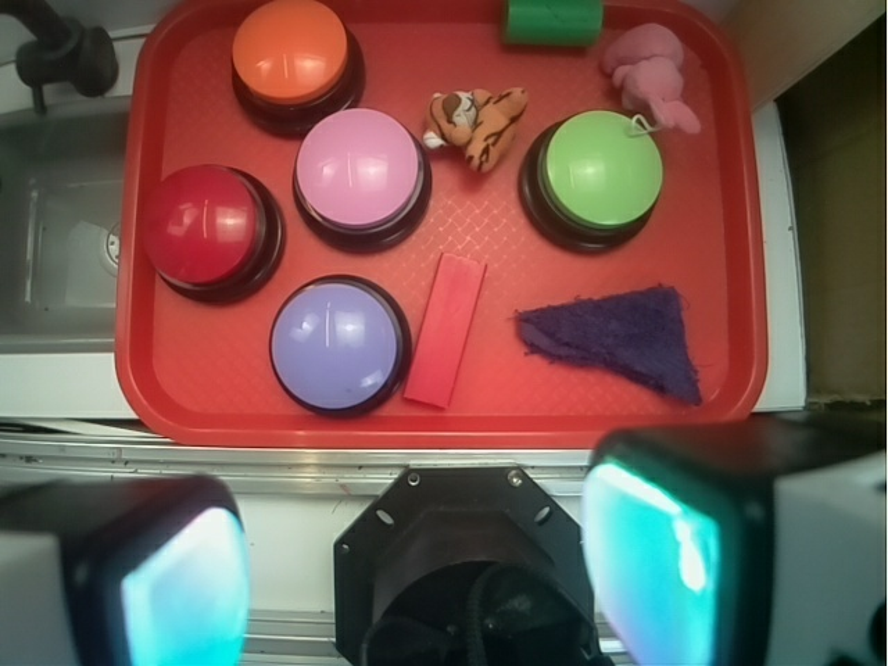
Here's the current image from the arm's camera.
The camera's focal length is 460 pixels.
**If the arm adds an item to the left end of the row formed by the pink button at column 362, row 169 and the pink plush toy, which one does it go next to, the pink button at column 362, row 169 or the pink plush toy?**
the pink button

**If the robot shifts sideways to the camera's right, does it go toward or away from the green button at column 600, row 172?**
toward

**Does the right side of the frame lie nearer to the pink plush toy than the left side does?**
yes

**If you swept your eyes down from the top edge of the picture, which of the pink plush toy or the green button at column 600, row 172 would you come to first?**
the pink plush toy

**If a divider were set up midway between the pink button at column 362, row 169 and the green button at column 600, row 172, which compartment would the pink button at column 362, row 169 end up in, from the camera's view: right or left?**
left

